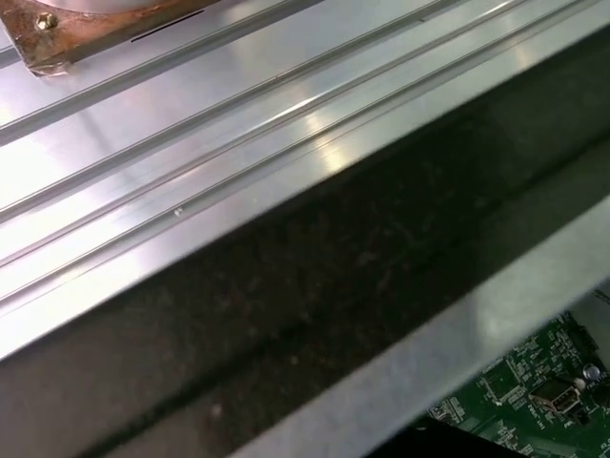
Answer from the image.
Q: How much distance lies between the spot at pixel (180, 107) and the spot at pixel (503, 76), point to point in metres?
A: About 0.194 metres, straight-line.
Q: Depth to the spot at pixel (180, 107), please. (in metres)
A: I'd say 0.204 metres.
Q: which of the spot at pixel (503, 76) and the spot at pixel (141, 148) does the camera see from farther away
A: The more distant is the spot at pixel (503, 76).
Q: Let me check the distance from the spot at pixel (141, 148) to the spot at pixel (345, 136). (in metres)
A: Just about 0.111 metres.
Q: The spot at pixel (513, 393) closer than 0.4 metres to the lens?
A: yes
